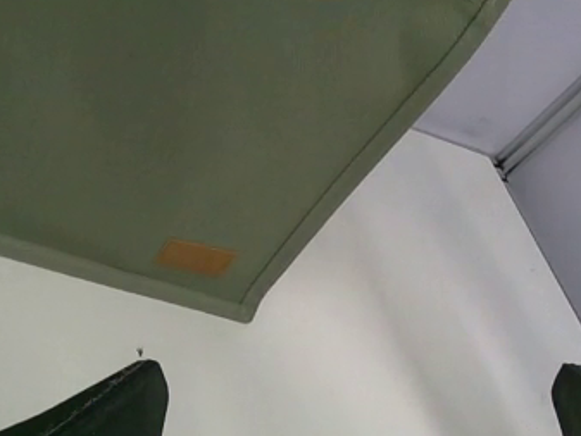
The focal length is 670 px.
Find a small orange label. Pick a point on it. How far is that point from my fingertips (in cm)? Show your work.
Where the fingertips would meet: pixel (364, 384), depth ~ 14.9 cm
Small orange label: pixel (207, 261), depth ~ 46.8 cm
Forward = object depth - fingertip depth = 46.8 - 14.9 = 31.9 cm
Right of the fingertips ~ -11.3 cm
Down from the fingertips ~ -4.5 cm
Distance = sqrt(forward**2 + right**2 + down**2) = sqrt(31.9**2 + (-11.3)**2 + (-4.5)**2) = 34.1 cm
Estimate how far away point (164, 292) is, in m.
0.475
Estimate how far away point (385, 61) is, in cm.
37.1
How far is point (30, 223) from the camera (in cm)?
41.2
